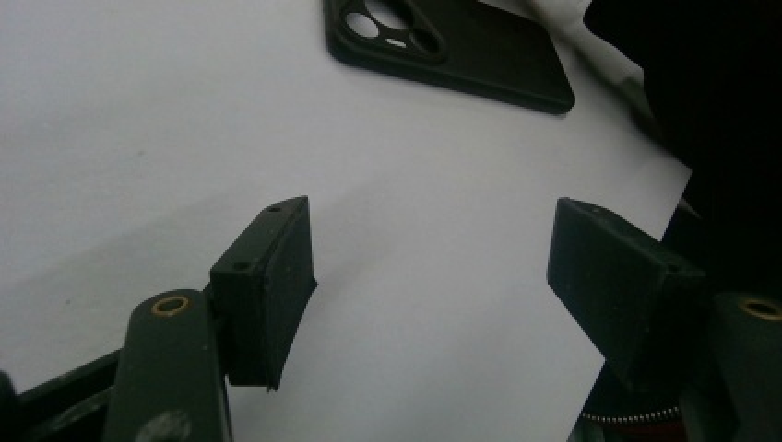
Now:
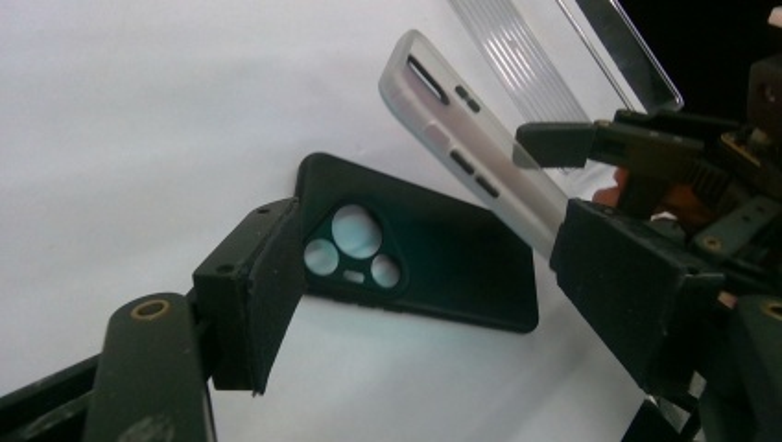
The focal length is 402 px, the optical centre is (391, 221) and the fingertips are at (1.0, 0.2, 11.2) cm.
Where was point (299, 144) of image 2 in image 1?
out of view
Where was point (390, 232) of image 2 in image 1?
[418, 12]
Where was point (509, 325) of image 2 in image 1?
[550, 100]
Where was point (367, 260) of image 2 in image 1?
[404, 31]
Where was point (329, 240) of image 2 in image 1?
[363, 14]
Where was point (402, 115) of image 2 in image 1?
out of view
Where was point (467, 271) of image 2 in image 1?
[497, 52]
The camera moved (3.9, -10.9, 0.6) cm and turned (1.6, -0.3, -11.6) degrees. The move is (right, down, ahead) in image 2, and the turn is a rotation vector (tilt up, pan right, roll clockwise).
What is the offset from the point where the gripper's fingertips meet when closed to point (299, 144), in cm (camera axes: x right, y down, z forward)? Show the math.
Match in image 1: out of view, so can't triangulate
Depth by eye ≈ 22.3 cm
Right of the camera = (x - centre x) × depth / focal length = (299 - 391) × 22.3 / 402 = -5.1 cm
Down from the camera = (y - centre y) × depth / focal length = (144 - 221) × 22.3 / 402 = -4.3 cm
Offset = (right, down, depth) - fingertips = (-5.1, -4.3, 22.3) - (1.0, 0.2, 11.2) = (-6.1, -4.5, 11.1) cm
Would closing now pinch that exact spot? no
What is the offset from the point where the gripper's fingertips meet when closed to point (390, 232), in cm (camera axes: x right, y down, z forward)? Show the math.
Match in image 1: (418, 12)
Lens distortion: small
Corrected for the turn = (418, 12) rotated by (-1.6, 0.3, 11.6) degrees = (460, 36)
Shift in y = 36 - 232 = -196 px
Pixels from centre = 36 - 221 = -185 px
Depth = (focal length × move down - pixels from centre × move ahead) / shift = (402 × (-10.9) - (-185) × 0.6) / (-196) = (-4381.8 - (-111)) / (-196) = -4270.8 / (-196) = 21.8 cm
Right of the camera = (x - centre x) × depth / focal length = (390 - 391) × 21.8 / 402 = -0.1 cm
Down from the camera = (y - centre y) × depth / focal length = (232 - 221) × 21.8 / 402 = 0.6 cm
Offset = (right, down, depth) - fingertips = (-0.1, 0.6, 21.8) - (1.0, 0.2, 11.2) = (-1.1, 0.4, 10.6) cm
Would closing now pinch that exact spot? no
